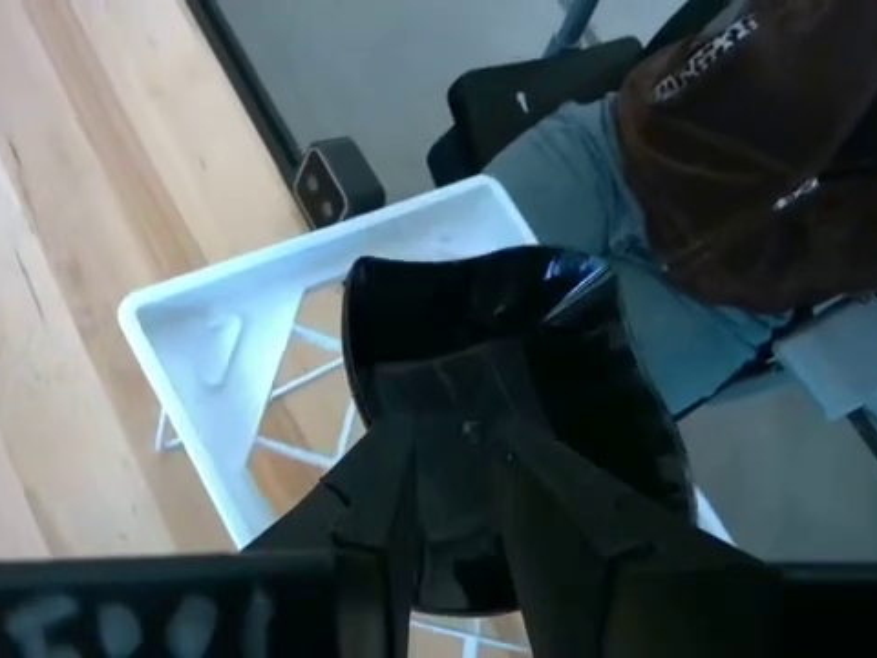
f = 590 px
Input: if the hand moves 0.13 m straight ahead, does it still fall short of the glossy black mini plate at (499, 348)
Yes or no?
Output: no
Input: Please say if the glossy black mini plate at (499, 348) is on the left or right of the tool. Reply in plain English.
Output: Aligning the TCP with the glossy black mini plate at (499, 348) requires a shift to the right.
